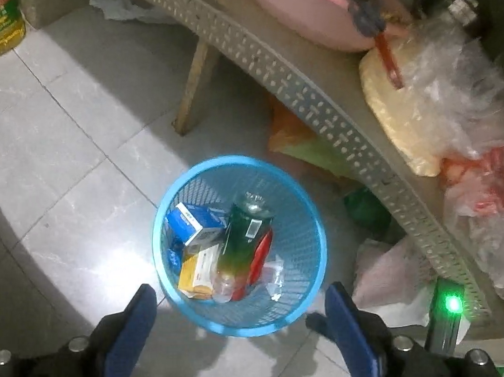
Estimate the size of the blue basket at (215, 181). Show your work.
True size ≈ 25.5 cm
Edge pixels: (212, 159), (266, 334)
Apparent size = √((266 - 212)² + (334 - 159)²) = 183 px
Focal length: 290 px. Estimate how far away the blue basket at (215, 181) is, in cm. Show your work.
Distance = focal length × true size / apparent size = 290 × 25.5 / 183 = 40.4 cm
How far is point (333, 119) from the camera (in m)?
0.319
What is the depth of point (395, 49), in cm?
26.4
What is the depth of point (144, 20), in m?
0.668
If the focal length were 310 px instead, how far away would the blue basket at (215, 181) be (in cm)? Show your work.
Distance = focal length × true size / apparent size = 310 × 25.5 / 183 = 43.2 cm
